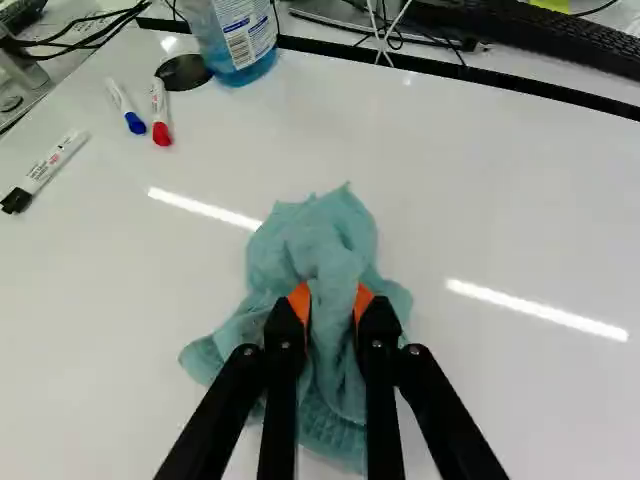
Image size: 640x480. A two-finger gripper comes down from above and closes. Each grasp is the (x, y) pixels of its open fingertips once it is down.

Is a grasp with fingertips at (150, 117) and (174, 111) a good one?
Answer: Yes

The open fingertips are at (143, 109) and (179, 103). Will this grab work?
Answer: Yes

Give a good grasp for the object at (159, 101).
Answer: [[148, 115], [175, 109]]

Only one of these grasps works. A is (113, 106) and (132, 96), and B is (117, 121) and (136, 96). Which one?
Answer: A

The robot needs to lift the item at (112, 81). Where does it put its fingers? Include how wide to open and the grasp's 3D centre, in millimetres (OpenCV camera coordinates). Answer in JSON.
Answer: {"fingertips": [[112, 112], [139, 99]], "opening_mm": 38, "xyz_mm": [-274, -193, 314]}

